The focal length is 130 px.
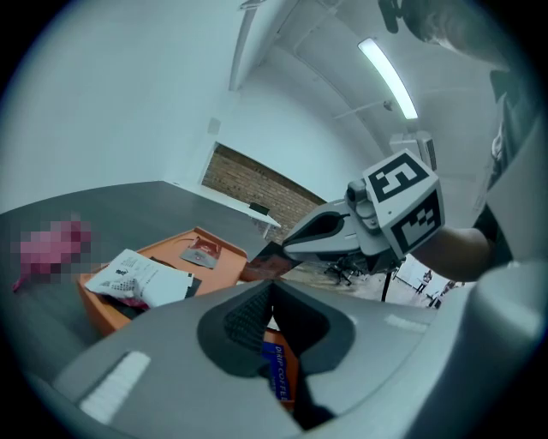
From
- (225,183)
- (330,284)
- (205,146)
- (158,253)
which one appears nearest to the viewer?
(158,253)

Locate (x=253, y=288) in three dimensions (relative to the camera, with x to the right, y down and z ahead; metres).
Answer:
(-0.013, 0.052, 0.090)

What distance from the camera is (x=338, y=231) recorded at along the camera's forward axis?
143 mm

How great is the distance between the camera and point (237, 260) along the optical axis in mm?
245

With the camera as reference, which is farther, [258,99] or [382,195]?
[258,99]

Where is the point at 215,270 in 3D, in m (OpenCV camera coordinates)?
(-0.085, 0.081, 0.185)

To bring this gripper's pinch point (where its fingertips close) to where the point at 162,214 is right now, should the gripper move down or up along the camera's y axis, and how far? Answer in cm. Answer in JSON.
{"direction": "up", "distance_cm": 6.7}

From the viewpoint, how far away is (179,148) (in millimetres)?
870

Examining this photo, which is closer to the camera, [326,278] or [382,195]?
[382,195]

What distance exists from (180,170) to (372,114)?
9.559ft

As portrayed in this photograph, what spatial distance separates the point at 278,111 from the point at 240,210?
159.7 cm

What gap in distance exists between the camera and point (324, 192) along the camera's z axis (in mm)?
2213

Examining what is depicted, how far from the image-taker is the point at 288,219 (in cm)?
227.2

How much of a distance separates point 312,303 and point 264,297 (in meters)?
0.04

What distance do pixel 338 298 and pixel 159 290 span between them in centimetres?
14.0

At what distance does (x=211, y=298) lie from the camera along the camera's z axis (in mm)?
66

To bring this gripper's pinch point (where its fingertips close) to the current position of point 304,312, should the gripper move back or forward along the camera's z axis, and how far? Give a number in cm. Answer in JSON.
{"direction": "back", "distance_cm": 4.1}

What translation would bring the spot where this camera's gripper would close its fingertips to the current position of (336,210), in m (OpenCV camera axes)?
(0.084, -0.065, 0.057)

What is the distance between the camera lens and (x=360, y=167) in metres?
2.37

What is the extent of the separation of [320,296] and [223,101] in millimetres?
1996

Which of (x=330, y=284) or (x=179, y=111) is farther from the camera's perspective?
(x=330, y=284)

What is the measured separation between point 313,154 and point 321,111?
0.81m

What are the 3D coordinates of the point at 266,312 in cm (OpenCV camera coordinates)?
(-0.3, 7.8, 9.4)

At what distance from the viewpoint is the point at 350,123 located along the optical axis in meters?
1.86

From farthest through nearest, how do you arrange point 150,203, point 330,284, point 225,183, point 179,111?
point 330,284, point 225,183, point 179,111, point 150,203

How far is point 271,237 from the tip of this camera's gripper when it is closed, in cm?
217.5

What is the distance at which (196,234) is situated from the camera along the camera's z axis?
0.834ft
